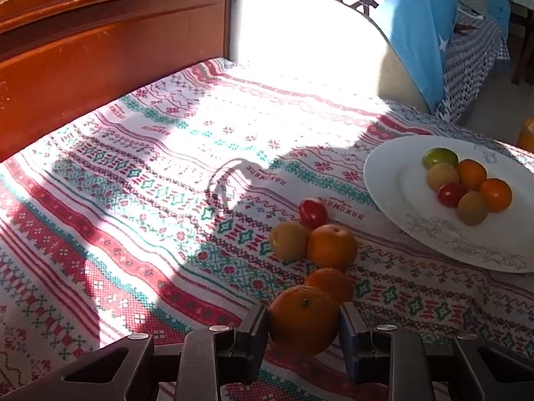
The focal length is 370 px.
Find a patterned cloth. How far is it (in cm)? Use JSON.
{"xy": [134, 218], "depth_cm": 25.6}
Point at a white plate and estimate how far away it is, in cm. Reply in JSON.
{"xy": [517, 239], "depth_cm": 27.6}
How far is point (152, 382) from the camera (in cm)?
8.4
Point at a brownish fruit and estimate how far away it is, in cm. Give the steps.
Location: (287, 236)
Endpoints: (289, 221), (289, 260)
Apparent span = 260 - 221 = 39 px
Actual span: about 2.6 cm
Distance from the camera = focal length * actual span / apparent span = 370 * 2.6 / 39 = 24.7 cm
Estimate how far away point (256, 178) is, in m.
0.316
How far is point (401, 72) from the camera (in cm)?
44.1
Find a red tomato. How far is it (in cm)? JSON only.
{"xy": [312, 209], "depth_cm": 27.1}
